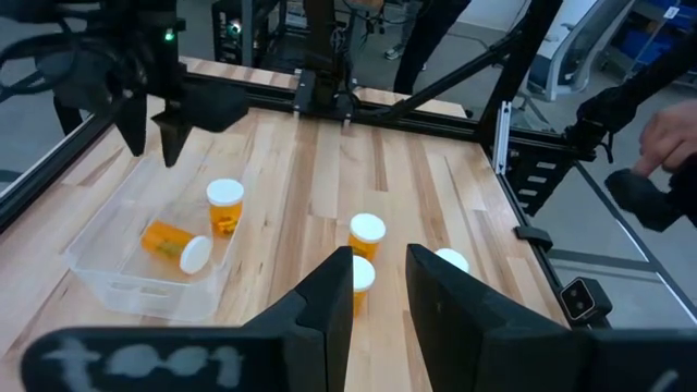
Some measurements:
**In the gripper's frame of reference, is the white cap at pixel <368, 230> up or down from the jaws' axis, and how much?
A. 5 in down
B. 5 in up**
A

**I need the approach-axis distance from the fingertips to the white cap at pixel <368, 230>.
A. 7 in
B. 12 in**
B

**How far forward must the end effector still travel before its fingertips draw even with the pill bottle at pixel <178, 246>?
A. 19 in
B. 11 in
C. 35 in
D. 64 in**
B

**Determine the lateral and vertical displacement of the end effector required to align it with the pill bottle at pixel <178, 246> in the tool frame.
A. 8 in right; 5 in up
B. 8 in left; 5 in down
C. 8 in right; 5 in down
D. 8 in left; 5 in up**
B

